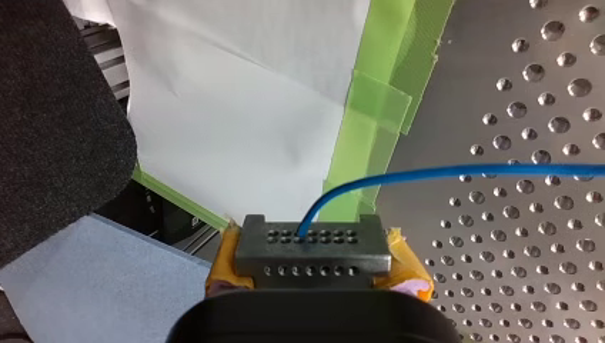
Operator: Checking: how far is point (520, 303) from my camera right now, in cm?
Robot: 28.0 cm
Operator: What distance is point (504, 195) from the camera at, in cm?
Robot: 24.5 cm
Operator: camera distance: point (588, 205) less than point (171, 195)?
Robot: Yes
